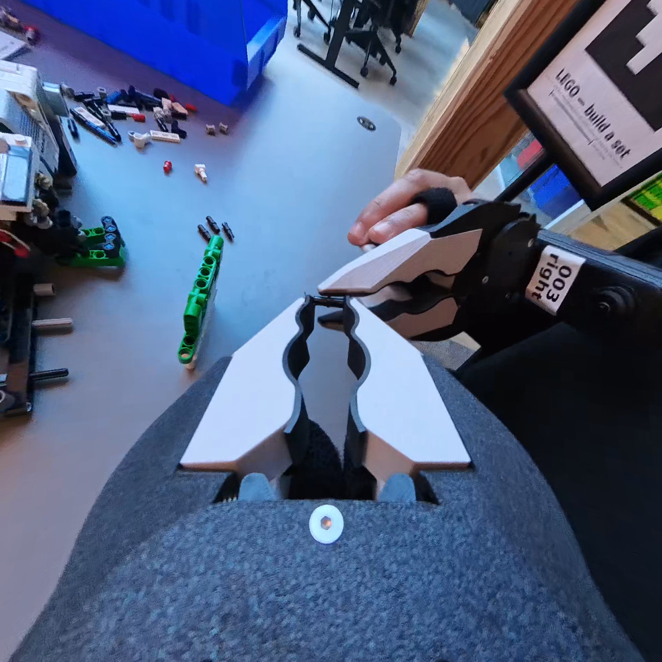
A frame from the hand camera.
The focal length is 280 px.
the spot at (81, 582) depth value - 46 millimeters
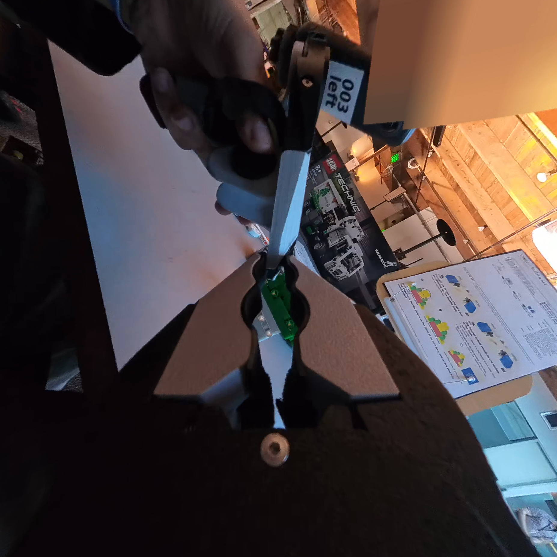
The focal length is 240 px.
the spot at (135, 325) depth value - 143 millimeters
